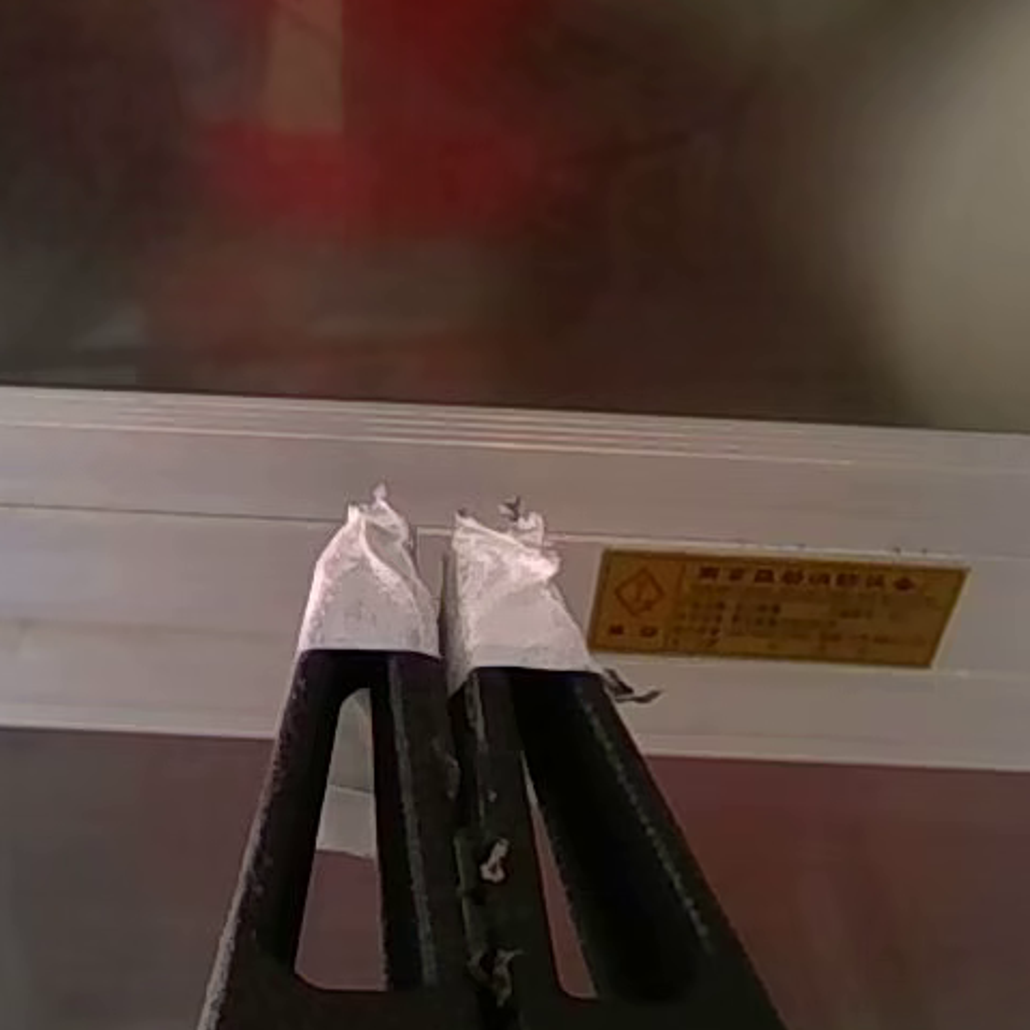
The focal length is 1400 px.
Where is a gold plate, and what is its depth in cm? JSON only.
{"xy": [777, 609], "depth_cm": 39.1}
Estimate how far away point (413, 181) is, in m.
0.319
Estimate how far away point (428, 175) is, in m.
0.318
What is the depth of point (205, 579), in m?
0.395
